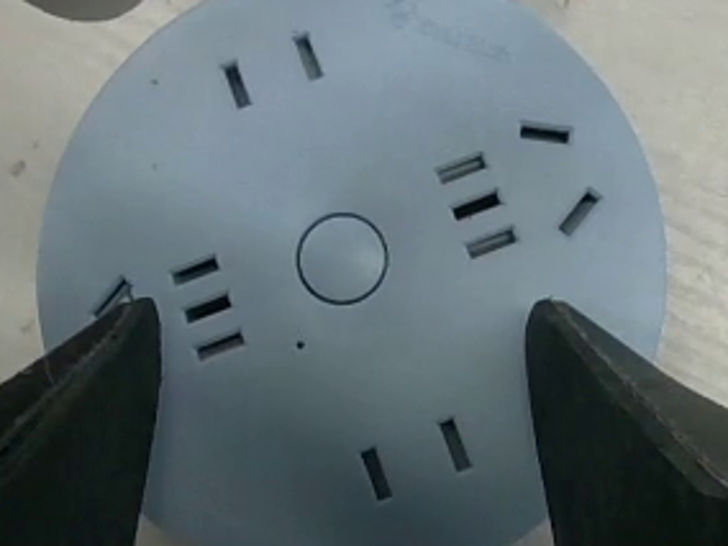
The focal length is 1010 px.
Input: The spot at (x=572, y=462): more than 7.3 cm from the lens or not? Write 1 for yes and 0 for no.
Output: 1
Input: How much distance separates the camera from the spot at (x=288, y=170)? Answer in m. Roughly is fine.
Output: 0.15 m
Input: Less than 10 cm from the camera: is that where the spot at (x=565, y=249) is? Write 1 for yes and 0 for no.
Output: 0
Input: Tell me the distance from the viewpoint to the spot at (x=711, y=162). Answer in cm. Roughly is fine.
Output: 18 cm
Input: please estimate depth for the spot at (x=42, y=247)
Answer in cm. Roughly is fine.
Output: 16 cm
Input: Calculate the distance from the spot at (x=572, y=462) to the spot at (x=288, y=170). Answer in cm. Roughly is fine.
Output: 6 cm
